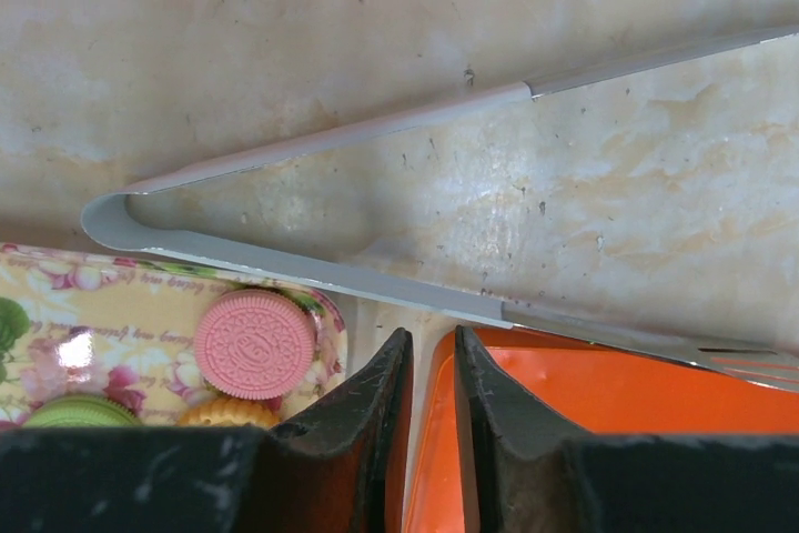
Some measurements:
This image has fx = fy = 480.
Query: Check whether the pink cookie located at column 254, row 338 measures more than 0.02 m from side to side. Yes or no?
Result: yes
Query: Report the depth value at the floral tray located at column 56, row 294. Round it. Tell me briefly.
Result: Roughly 0.17 m.
